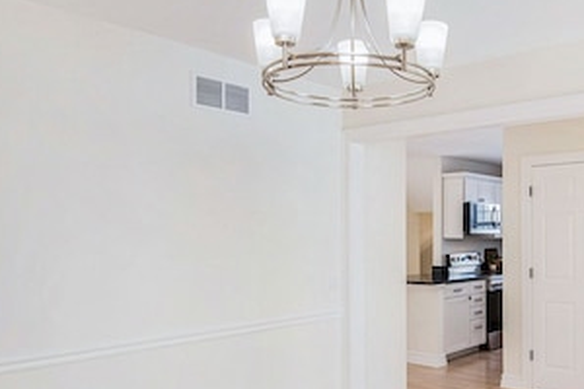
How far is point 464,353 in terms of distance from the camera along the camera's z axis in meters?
6.75

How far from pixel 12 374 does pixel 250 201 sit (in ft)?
4.94

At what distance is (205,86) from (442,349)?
406 centimetres

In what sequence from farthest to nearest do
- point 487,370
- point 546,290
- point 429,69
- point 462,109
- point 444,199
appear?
point 444,199 > point 487,370 > point 546,290 > point 462,109 > point 429,69

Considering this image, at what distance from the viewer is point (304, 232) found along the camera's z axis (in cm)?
409

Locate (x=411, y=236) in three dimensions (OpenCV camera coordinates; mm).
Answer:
(1641, 572, 8042)

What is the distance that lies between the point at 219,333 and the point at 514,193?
3048 millimetres

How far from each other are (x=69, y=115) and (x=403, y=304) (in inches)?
109

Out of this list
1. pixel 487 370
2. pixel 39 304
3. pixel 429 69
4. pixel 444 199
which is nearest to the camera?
pixel 429 69

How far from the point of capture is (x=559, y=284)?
4.88 metres

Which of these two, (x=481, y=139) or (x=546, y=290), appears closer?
(x=546, y=290)

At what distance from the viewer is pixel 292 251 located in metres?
4.01

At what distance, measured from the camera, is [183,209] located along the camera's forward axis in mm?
3490

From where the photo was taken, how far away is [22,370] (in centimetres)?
291

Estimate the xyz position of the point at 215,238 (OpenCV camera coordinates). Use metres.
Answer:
(-0.41, 0.26, 3.61)

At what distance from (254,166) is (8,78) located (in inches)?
52.6

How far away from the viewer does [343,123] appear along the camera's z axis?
4.36 metres

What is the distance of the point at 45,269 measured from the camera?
118 inches

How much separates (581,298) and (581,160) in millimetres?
1186

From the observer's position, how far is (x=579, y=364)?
185 inches

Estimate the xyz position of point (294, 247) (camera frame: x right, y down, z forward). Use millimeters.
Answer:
(42, 357, 4027)

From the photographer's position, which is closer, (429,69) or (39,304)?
(429,69)
